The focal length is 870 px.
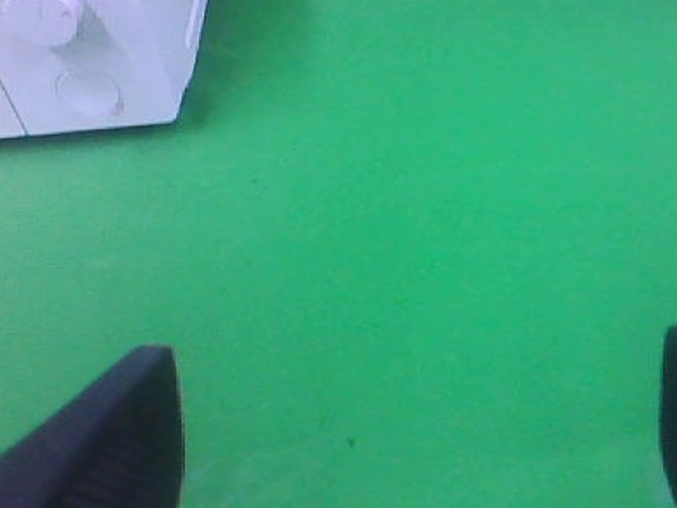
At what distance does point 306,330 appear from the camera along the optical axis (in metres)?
0.439

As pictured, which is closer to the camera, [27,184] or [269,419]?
[269,419]

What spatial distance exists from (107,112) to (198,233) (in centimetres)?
10.1

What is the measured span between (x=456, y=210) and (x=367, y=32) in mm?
181

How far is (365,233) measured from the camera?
1.566ft

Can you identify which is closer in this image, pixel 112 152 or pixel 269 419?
pixel 269 419

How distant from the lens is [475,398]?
404mm

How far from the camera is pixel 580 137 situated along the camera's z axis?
50.8 cm

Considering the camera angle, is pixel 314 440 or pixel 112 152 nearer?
pixel 314 440

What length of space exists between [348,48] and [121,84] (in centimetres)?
15.8

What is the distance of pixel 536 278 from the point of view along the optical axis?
445 millimetres

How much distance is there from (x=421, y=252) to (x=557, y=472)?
0.136m

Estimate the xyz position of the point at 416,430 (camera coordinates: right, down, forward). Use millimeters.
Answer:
(35, 78, 398)

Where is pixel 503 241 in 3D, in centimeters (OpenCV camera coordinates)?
(8.8, -0.6, 46.2)

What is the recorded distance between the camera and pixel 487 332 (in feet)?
1.399

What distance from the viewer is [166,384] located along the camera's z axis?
119 mm

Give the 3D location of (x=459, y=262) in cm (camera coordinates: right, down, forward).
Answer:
(6.3, 0.5, 45.6)

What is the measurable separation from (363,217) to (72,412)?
1.268ft

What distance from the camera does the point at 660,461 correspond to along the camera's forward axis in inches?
14.75

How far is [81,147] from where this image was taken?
0.548 metres

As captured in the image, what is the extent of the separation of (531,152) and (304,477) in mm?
230
